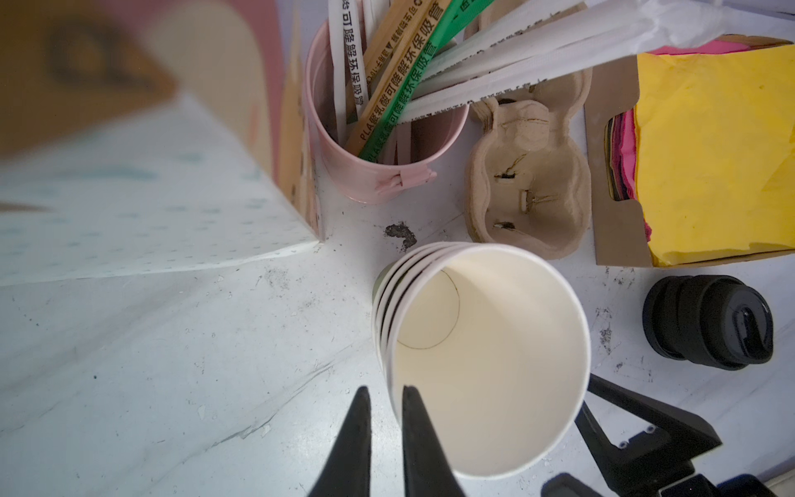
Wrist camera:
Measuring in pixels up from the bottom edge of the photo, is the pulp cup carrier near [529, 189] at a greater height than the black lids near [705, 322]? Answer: yes
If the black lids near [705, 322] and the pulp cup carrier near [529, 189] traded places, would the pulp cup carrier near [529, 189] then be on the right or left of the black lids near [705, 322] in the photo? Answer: right
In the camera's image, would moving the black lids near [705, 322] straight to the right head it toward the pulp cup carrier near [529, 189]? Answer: no
